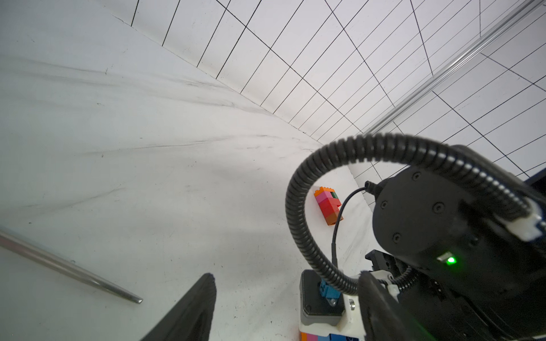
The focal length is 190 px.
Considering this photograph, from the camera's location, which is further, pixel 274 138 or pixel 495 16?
pixel 495 16

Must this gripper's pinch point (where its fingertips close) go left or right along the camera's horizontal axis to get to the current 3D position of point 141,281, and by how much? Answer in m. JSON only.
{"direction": "left", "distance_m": 0.132}

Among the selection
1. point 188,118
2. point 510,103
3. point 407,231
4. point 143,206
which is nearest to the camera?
point 407,231

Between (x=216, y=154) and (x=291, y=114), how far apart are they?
39.9 cm

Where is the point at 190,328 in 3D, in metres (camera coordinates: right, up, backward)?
(-0.035, -0.055, -0.072)

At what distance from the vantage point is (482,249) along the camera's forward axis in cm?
8.6

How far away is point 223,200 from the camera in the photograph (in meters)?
0.296

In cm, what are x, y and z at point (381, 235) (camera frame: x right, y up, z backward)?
(6.5, -3.9, -12.6)

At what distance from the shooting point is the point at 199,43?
1.464 feet

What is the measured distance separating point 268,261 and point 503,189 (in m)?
0.272

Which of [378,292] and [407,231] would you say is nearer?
[378,292]

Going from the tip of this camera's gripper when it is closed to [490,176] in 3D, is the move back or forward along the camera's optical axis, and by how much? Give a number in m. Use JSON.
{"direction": "back", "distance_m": 0.024}

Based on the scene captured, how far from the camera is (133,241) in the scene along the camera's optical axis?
18.9 cm

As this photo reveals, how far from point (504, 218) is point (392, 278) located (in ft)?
0.398

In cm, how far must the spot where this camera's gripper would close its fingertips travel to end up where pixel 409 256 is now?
7.0

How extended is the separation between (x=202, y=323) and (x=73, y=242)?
0.162 metres

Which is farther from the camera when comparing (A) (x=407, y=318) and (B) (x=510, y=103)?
(B) (x=510, y=103)

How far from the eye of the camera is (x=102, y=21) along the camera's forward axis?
1.052 ft

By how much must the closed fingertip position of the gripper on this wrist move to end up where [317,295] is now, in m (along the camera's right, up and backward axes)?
(0.028, -0.043, -0.060)

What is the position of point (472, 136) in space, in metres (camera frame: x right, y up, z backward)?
(0.643, 0.112, -0.651)

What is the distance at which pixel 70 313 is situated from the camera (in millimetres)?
140

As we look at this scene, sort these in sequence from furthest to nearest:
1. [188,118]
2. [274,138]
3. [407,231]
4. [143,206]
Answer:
[274,138] → [188,118] → [143,206] → [407,231]

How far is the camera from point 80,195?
0.180 metres

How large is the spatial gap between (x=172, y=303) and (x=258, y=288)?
0.107 m

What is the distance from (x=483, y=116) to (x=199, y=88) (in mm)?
885

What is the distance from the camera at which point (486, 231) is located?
8.6 centimetres

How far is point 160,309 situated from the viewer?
17.6 centimetres
